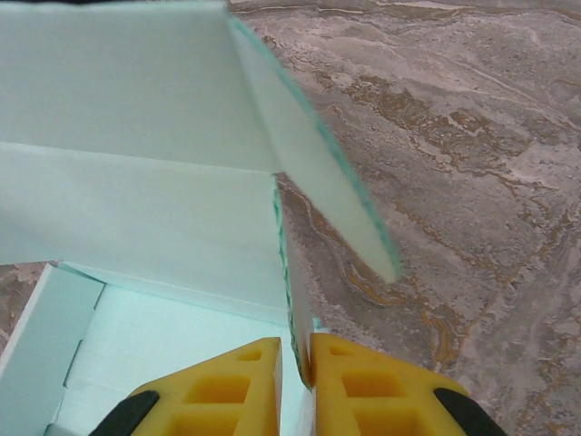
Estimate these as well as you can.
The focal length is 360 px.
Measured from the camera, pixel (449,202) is 21 centimetres away.
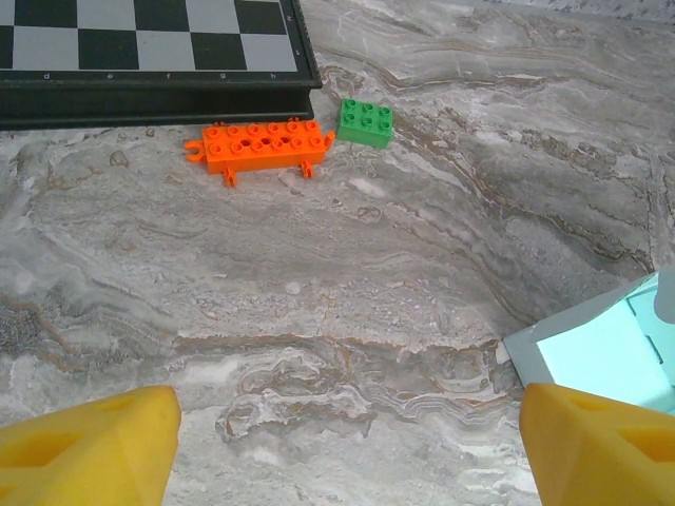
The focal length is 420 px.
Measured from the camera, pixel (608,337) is 36 centimetres away.
